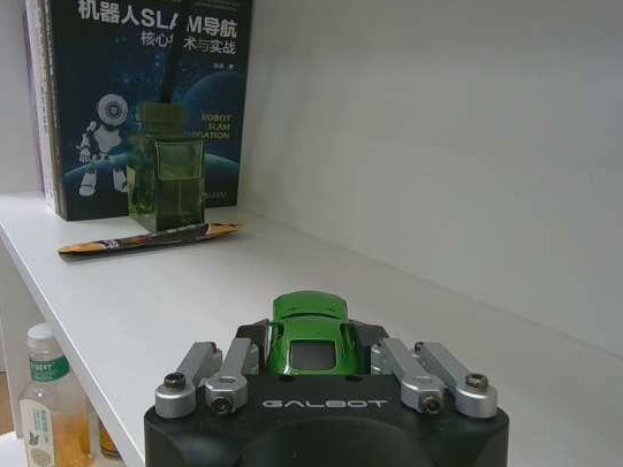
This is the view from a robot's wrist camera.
Seen from the camera, the green diffuser at (166, 169) lies at a depth of 38 cm.
Seen from the camera, point (536, 90) lies at a depth of 27 cm.
Seen from the camera, point (164, 100) lies at a depth of 40 cm.
Seen from the camera, point (156, 227) lies at a depth of 40 cm.
